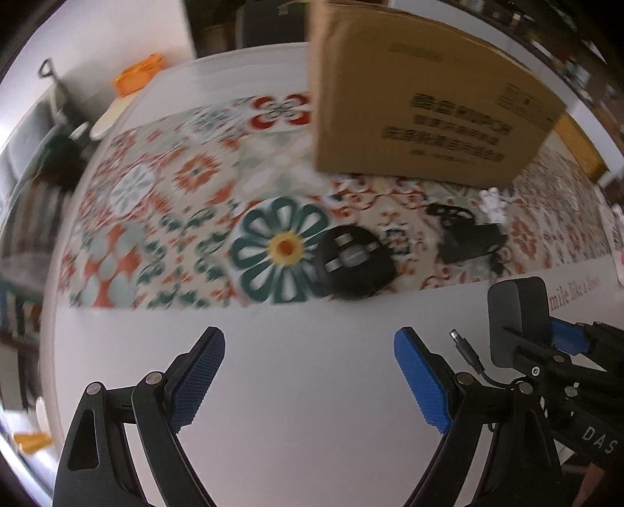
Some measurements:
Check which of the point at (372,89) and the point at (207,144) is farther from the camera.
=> The point at (207,144)
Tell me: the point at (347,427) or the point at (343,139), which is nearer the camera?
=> The point at (347,427)
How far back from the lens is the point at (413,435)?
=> 13.2 centimetres
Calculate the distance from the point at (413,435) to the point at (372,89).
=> 24.6 centimetres
